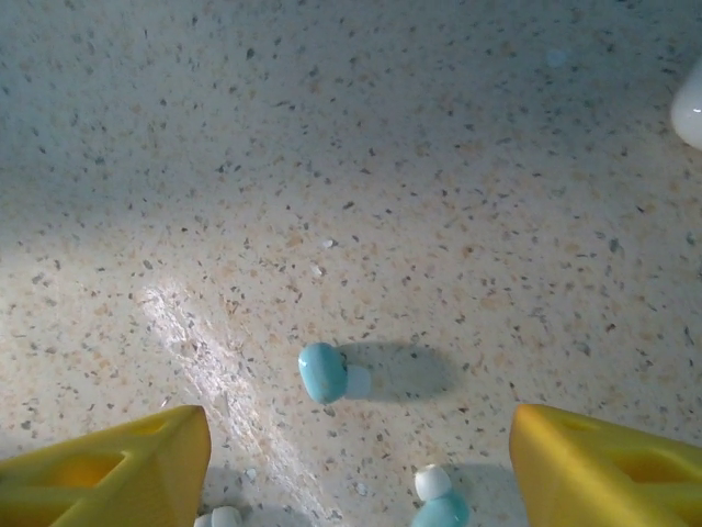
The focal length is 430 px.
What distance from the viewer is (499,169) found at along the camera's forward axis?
6.23 inches

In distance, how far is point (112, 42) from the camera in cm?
17.4

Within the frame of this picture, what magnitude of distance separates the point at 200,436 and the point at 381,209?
10.1cm

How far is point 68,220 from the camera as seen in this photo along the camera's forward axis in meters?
0.172

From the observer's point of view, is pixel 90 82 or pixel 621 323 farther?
pixel 90 82

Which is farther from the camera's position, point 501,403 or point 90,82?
point 90,82

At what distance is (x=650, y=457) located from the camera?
70 millimetres

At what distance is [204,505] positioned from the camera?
0.161m

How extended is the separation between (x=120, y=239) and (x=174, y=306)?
1.39 inches

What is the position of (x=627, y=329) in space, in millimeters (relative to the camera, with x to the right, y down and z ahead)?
(98, 22, 151)

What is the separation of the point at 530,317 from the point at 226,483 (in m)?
0.128

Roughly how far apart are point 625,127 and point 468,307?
8.7 cm

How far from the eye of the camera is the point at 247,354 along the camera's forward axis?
0.533 ft

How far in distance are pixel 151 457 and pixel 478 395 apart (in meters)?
0.116

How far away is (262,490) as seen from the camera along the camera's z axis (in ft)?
0.523

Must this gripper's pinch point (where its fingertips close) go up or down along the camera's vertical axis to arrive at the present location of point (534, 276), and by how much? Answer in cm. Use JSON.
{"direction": "up", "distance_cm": 3.2}

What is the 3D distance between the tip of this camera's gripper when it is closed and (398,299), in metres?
0.071

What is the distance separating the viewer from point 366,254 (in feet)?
0.527

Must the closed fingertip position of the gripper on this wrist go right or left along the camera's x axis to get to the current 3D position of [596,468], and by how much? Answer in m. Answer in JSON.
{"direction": "right", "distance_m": 0.035}

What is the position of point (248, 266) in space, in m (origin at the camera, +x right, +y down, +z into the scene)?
(-0.040, -0.001, 0.164)

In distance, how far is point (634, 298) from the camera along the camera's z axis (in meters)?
0.152

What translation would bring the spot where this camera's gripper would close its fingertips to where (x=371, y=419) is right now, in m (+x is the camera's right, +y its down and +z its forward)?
(0.005, 0.021, 0.064)

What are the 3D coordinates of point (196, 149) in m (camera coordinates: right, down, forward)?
(-0.061, -0.046, 0.169)

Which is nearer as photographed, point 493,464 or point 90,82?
point 493,464

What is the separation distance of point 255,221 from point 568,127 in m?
0.122
